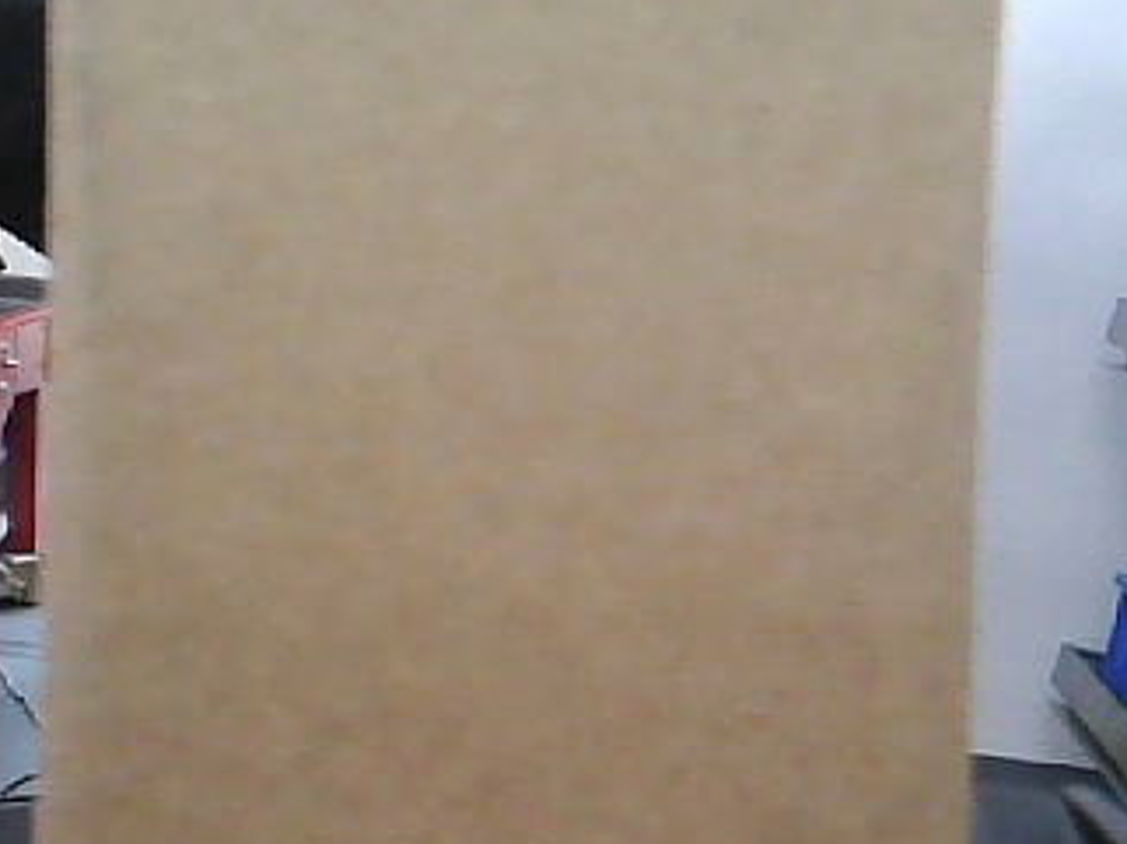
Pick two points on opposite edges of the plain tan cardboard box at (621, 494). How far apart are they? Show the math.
Actual size ~ 4.3 cm
Endpoints: (52, 488), (976, 498)
Size in the image = sqrt((976 - 52)**2 + (498 - 488)**2) = 924 px
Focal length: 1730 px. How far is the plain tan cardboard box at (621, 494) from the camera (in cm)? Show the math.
Distance from the camera = focal length * actual size / size in the image = 1730 * 4.3 / 924 = 8.1 cm
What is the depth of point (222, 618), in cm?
8.1
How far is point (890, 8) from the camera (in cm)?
8.0
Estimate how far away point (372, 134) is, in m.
0.080
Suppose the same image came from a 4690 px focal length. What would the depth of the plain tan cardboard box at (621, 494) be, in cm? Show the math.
Distance from the camera = focal length * actual size / size in the image = 4690 * 4.3 / 924 = 21.8 cm
